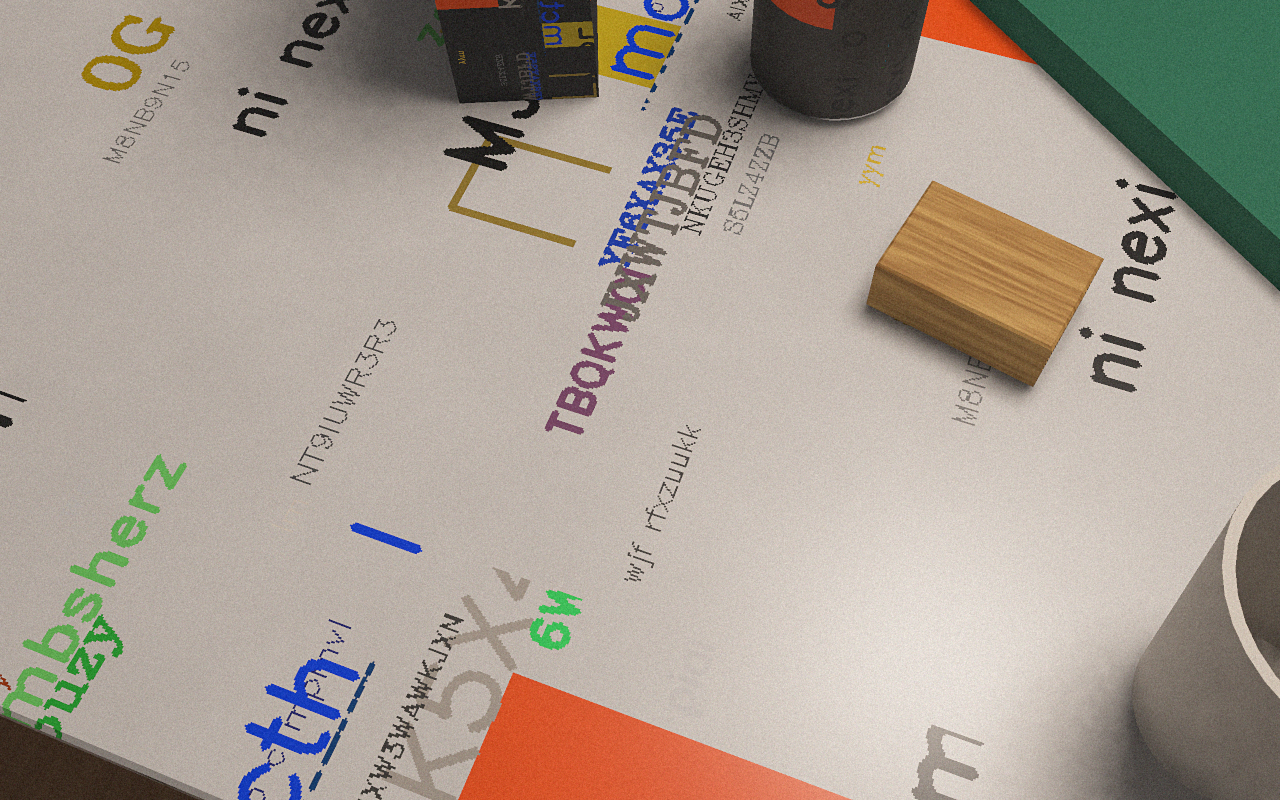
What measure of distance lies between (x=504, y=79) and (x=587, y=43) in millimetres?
38

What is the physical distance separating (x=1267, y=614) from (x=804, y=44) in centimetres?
24.8

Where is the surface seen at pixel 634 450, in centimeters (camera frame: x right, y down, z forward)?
(-0.2, 1.7, 41.3)

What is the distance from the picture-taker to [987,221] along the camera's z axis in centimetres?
42.1

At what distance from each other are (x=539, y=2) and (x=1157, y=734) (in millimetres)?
322

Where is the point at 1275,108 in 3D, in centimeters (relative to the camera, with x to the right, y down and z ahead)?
(25.0, -11.5, 47.1)

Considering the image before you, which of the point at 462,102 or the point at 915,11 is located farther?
the point at 462,102

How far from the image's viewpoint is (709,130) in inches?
18.85

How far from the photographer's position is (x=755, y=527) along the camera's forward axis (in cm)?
39.8

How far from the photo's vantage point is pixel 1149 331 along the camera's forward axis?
42.9cm

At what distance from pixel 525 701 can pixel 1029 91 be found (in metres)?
0.31

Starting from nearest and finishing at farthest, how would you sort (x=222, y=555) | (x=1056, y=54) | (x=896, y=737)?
(x=896, y=737), (x=222, y=555), (x=1056, y=54)

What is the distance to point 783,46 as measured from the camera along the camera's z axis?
451 mm

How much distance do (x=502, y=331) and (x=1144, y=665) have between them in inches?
9.43

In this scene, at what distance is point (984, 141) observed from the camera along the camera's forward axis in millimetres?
472

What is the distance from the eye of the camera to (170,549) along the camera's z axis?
40.1cm

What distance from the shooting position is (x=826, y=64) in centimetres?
44.8

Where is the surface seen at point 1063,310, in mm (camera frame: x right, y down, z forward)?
(142, -30, 403)

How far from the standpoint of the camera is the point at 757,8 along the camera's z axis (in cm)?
45.7

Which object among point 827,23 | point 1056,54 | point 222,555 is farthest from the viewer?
point 1056,54

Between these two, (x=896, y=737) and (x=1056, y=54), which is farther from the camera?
(x=1056, y=54)

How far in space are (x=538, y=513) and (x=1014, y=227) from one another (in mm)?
193

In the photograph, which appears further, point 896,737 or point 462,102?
point 462,102
